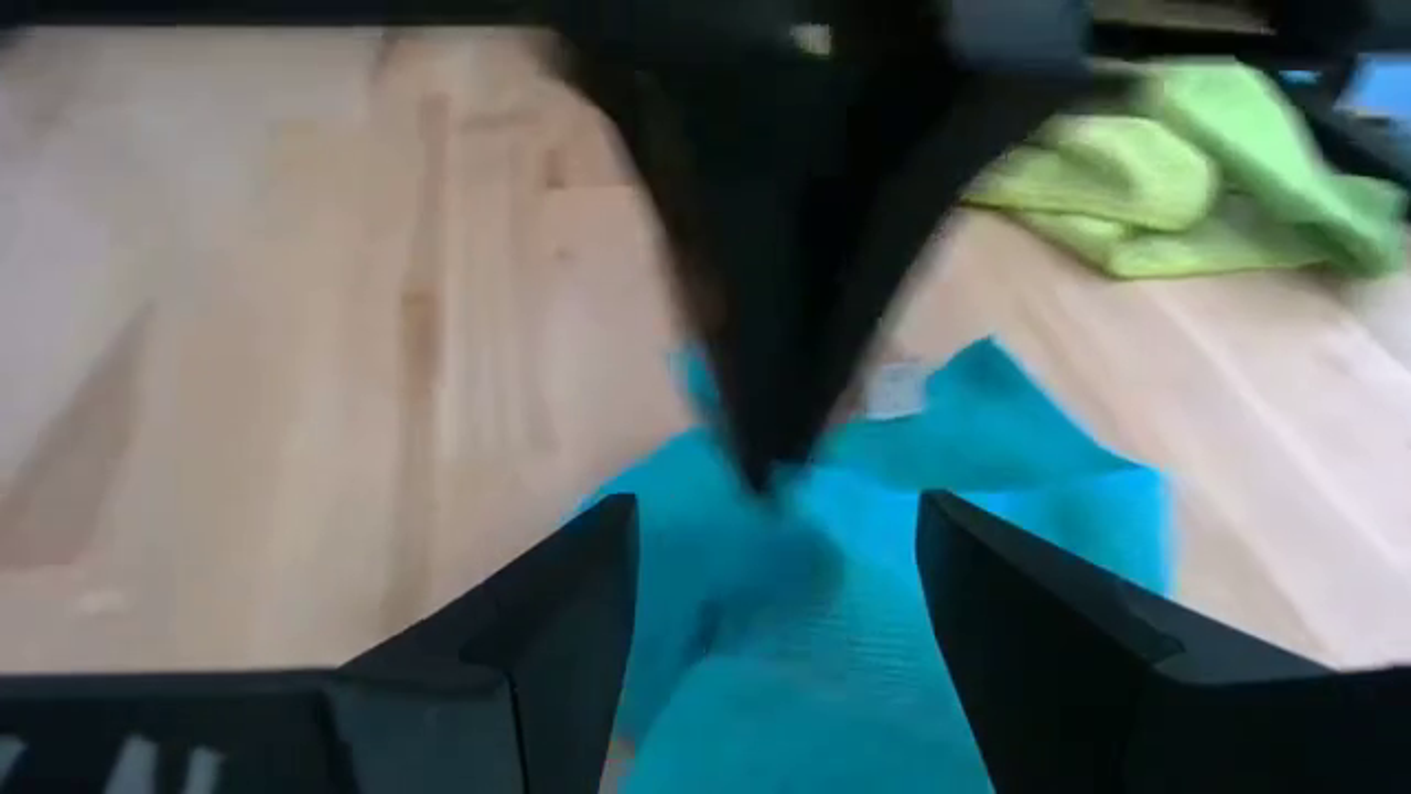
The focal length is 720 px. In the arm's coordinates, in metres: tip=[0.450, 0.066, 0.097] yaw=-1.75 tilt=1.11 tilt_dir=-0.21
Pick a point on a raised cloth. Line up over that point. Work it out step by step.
Raised cloth: at (882, 640)
Spot straight below the gripper: (727, 740)
Offset right in the image ~ 0.045 m
Offset up in the image ~ 0.027 m
Image right, in the arm's axes = (cos(yaw), sin(yaw)) = (cos(-1.75), sin(-1.75)) = (-0.178, -0.984)
Image up, in the arm's axes = (-sin(yaw), cos(yaw)) = (0.984, -0.178)
Move = offset right * image right + offset up * image up = 0.045 * (-0.178, -0.984) + 0.027 * (0.984, -0.178) = (0.019, -0.049) m
Goal = tip + move = (0.450, 0.066) + (0.019, -0.049) = (0.469, 0.017) m
Length of the move = sqrt(0.019**2 + (-0.049)**2) = 0.053 m
Lined up already (within 0.02 m)? 0.053 >= 0.02, so no
